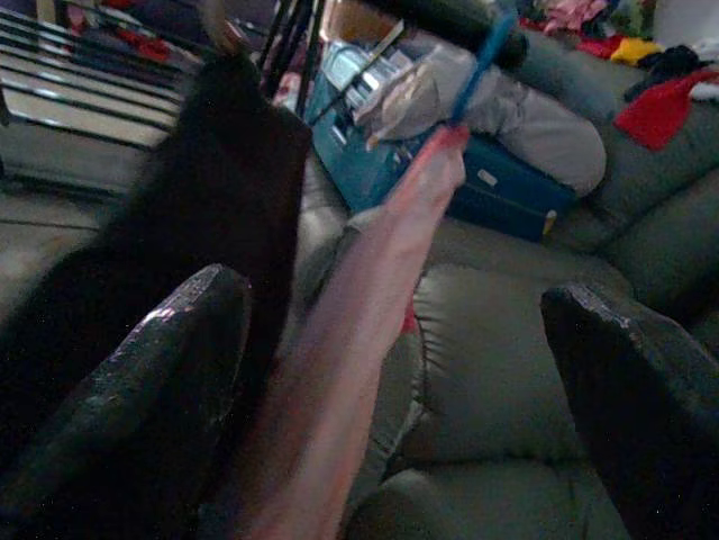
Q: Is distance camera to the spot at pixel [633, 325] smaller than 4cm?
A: no
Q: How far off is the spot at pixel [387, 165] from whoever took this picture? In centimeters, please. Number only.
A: 86.8
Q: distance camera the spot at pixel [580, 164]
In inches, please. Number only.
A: 36.7
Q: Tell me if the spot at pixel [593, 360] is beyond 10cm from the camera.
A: no
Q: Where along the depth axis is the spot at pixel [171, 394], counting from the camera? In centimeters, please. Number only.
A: 6.5
